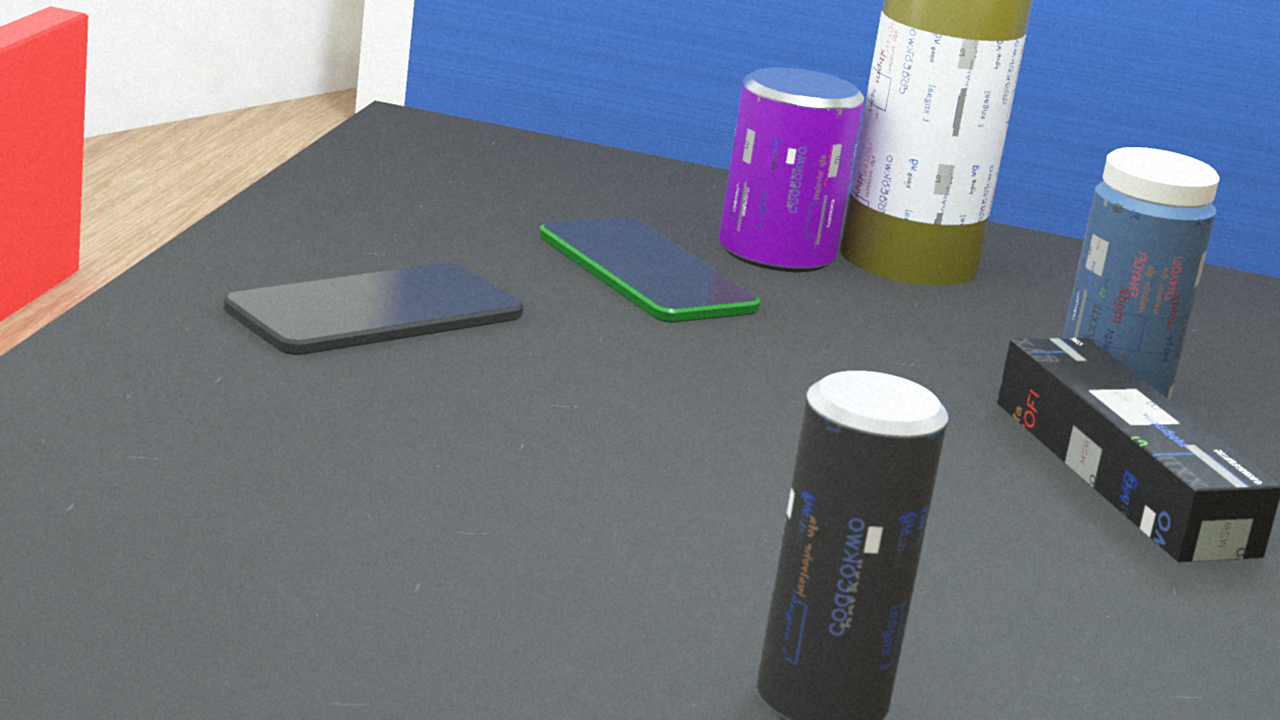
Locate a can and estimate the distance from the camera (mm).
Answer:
(790, 169), 1316 mm

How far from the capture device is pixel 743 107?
1.329 meters

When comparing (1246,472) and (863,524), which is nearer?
(863,524)

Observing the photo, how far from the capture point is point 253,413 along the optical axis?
1054 millimetres

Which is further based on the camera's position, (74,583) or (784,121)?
(784,121)

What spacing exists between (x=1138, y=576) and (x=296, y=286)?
18.59 inches

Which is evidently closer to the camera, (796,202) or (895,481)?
(895,481)

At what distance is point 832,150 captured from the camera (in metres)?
1.318

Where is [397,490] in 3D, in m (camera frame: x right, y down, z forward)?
(-0.110, 0.059, 0.998)

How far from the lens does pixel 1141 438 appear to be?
107.0 centimetres

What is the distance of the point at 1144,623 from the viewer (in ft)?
3.197

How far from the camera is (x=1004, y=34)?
130.5 cm

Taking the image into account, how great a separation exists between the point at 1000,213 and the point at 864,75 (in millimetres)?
141

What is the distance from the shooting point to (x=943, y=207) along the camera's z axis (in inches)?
52.69

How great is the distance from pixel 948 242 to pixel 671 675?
540 mm

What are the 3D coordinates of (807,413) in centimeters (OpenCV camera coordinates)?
(6.2, 2.0, 82.0)

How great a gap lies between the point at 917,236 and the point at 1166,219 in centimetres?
21.5

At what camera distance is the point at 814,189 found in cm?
132.3

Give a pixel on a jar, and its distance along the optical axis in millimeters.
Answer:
(1144, 260), 1169 millimeters
